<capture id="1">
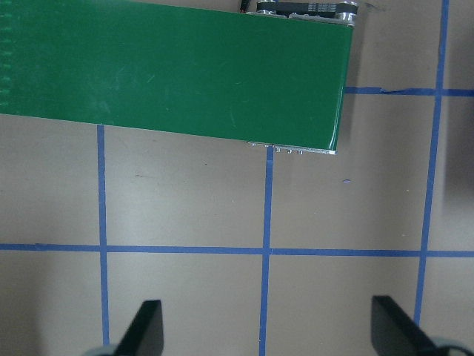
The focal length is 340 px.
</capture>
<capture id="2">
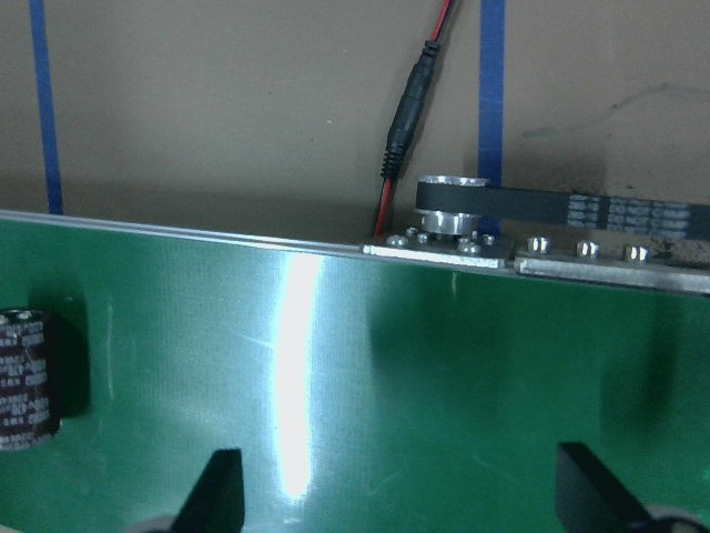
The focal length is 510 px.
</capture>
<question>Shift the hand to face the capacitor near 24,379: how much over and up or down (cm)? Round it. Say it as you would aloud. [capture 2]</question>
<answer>Left: fifteen centimetres, then up: one centimetre</answer>
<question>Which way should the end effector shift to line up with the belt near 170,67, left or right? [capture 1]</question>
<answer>Left</answer>
